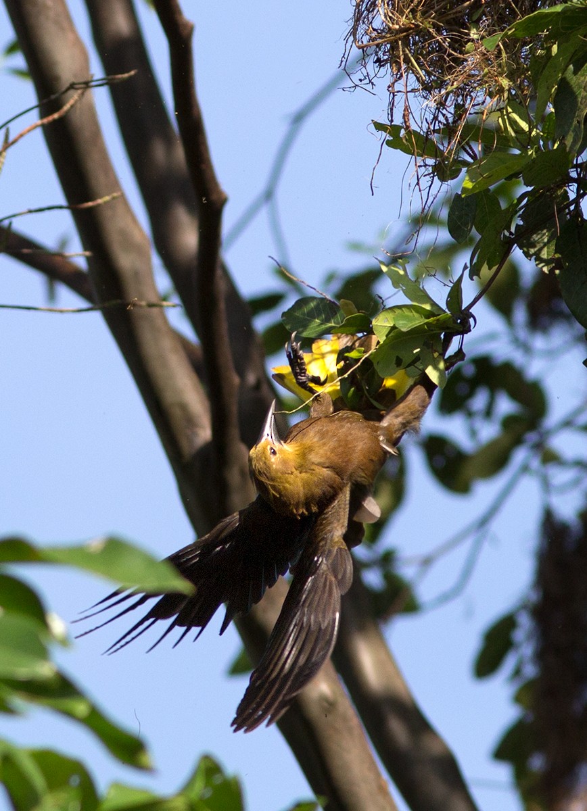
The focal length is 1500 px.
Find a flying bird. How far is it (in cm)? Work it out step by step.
Pixel: (279, 545)
Edges: (233, 725), (420, 384)
Size in pixels = √((420 − 233)² + (725 − 384)²) = 389 px
Actual size ≈ 26.9 cm
Depth = focal length × actual size / size in pixels = 1500 × 26.9 / 389 = 103.7 cm
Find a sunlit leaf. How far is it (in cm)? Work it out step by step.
Pixel: (312, 317)
Edges: (282, 320), (343, 313)
Size in pixels = √((343 − 282)² + (320 − 313)²) = 61 px
Actual size ≈ 4.0 cm
Depth = focal length × actual size / size in pixels = 1500 × 4.0 / 61 = 98.4 cm
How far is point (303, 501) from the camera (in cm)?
105.3
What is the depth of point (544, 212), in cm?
90.0
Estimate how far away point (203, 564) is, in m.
1.029
